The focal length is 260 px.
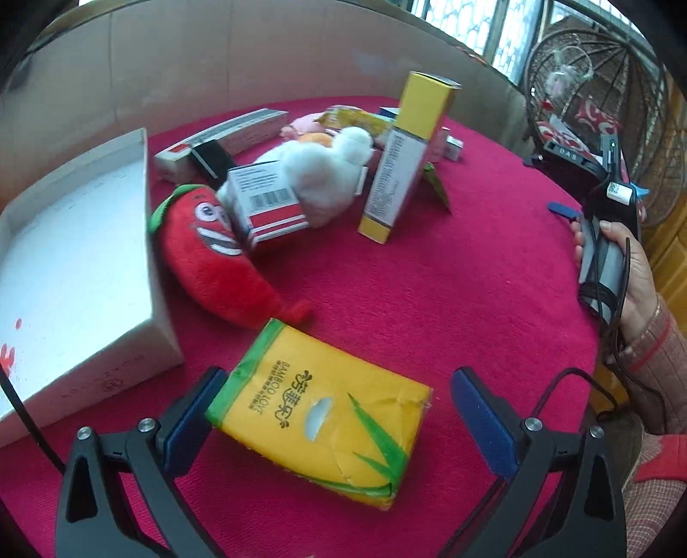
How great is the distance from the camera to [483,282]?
178mm

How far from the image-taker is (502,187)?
0.977 ft

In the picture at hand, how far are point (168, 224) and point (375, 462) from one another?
0.492 ft

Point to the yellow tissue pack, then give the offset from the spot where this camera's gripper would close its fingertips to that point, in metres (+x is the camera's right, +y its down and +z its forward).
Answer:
(326, 412), offset (-0.004, 0.009, -0.044)

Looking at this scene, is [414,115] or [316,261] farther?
[316,261]

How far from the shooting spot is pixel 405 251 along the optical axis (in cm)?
18.5

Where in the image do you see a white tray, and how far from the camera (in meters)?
(146, 241), 0.110 meters

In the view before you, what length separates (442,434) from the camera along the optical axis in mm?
111

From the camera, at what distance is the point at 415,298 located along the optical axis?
0.521 feet

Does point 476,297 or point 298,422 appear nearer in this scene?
point 298,422

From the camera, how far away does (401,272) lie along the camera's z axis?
17.1cm

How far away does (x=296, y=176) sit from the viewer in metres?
0.15

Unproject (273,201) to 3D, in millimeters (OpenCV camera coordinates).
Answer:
(-40, -52, 148)

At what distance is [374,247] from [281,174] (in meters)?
0.08

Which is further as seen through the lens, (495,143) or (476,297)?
(495,143)

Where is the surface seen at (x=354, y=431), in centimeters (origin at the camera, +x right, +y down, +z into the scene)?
(0.5, 5.0, 8.3)

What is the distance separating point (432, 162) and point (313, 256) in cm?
22.7

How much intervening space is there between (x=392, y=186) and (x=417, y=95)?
0.203 ft

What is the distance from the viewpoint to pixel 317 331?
13.8 centimetres
